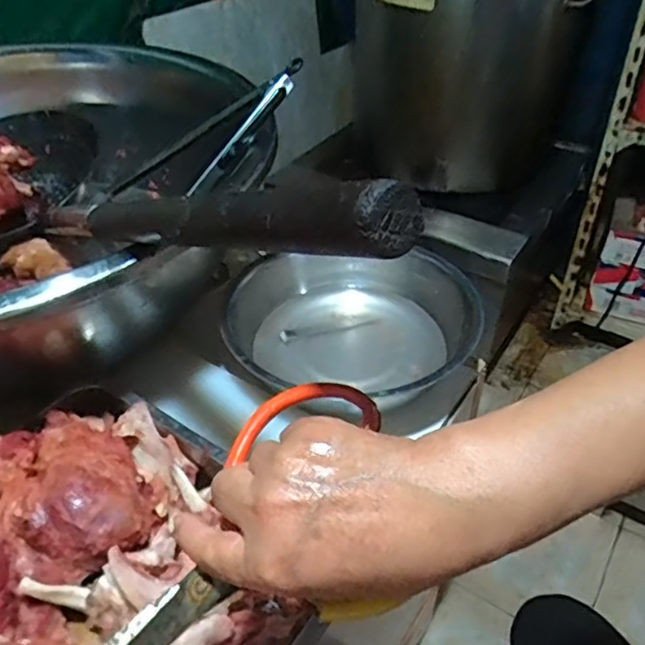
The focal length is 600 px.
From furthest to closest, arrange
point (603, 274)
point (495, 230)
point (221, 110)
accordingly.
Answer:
point (603, 274), point (495, 230), point (221, 110)

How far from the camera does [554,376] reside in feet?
5.811

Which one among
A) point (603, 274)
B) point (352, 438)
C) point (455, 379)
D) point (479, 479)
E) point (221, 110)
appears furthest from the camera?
point (603, 274)

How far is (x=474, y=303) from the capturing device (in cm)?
68.3

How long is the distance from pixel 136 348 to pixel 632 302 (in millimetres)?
1553

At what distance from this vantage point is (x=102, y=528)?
45.7cm

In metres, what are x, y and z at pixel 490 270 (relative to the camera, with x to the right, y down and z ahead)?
(0.400, -0.123, 1.424)

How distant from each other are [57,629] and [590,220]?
64.55 inches

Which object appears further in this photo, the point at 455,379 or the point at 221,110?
the point at 221,110

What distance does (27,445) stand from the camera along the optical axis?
495 millimetres

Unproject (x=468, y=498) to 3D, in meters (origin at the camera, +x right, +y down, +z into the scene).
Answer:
(0.062, 0.074, 0.253)

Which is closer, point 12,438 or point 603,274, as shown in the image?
point 12,438

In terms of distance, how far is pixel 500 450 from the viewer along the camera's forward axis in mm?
264

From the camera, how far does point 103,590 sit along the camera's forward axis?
0.450 meters

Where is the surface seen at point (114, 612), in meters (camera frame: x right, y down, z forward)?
(-0.157, 0.218, 0.451)

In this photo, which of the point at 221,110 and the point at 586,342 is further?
the point at 586,342

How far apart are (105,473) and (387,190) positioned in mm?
364

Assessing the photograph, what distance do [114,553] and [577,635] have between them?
19.49 inches

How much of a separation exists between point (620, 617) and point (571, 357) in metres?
0.859

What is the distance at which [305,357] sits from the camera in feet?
2.320

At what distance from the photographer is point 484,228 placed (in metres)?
1.491

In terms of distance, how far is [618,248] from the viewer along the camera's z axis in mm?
1680

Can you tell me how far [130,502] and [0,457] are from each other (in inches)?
4.45
